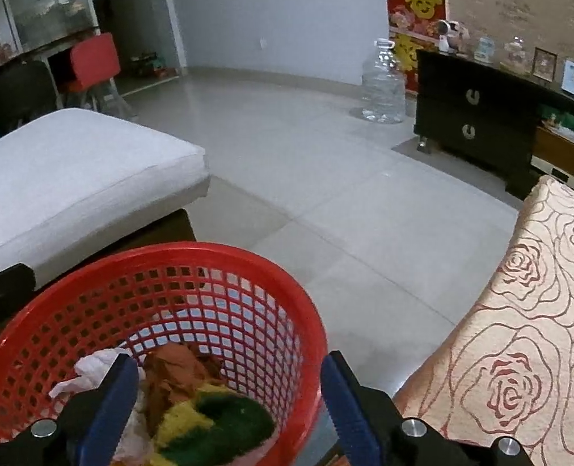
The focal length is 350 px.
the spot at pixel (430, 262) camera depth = 0.89 metres
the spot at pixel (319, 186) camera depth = 1.22 metres
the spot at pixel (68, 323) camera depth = 0.22 metres
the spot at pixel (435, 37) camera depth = 1.43 metres
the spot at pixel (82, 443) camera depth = 0.06 metres
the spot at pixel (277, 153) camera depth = 1.45 metres
